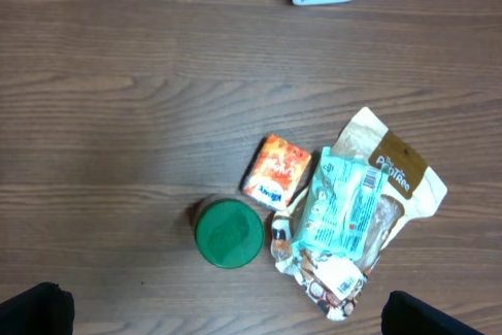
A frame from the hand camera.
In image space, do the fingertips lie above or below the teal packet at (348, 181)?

below

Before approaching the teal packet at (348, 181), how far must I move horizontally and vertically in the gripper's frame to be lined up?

0.138 m right and 0.087 m down

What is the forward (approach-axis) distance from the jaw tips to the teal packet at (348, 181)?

0.266 m

